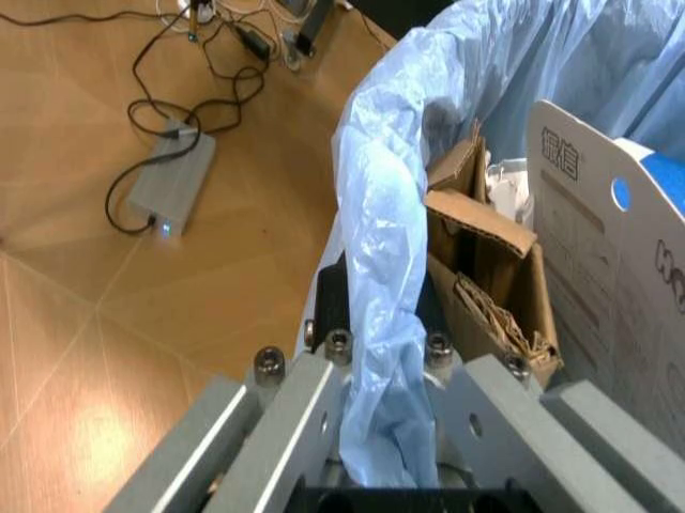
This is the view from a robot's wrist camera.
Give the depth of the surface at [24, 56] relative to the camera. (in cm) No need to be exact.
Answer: Somewhere near 93 centimeters.
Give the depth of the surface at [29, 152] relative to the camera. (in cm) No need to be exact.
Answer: Somewhere near 84 centimeters.
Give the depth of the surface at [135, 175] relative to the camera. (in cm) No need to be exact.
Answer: Somewhere near 92 centimeters.
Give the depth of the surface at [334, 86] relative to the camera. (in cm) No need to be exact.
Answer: Somewhere near 142 centimeters.
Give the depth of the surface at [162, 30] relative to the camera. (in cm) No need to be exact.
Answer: Somewhere near 117 centimeters.
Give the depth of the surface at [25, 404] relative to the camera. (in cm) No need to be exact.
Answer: Somewhere near 65 centimeters.
